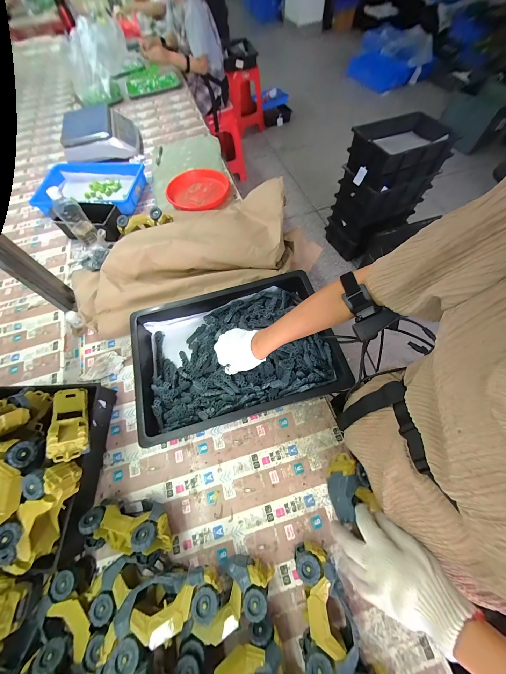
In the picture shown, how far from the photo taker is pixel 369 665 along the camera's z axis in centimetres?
36.9

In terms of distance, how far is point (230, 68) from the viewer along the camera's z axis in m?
1.228

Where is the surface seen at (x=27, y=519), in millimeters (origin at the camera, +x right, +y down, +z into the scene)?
(-339, 275, 351)

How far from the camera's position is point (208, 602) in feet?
1.111

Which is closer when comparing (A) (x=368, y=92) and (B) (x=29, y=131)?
(B) (x=29, y=131)

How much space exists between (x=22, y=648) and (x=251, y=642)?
386 mm

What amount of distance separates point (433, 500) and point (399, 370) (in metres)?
0.207

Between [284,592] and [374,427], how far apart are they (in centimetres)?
33.7

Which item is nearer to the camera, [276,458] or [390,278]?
[390,278]

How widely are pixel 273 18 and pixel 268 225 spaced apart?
2.032 m

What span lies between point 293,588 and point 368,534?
0.194m

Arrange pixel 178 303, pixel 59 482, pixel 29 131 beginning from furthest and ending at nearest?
1. pixel 29 131
2. pixel 178 303
3. pixel 59 482

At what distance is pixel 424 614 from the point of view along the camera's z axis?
0.282m

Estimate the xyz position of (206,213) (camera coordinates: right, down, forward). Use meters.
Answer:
(-0.151, -0.399, 0.754)

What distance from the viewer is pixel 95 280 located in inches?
25.01

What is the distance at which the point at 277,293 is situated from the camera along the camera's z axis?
60.6 cm

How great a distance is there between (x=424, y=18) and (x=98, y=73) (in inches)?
63.35

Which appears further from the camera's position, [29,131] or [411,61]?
[411,61]

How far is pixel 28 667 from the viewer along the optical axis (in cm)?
34.4

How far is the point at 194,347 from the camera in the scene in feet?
1.973

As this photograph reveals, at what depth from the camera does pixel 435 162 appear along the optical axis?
1031 mm

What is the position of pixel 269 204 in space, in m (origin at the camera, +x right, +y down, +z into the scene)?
(0.046, -0.368, 0.650)

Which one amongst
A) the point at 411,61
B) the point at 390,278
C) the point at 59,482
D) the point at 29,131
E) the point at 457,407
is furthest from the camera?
the point at 411,61
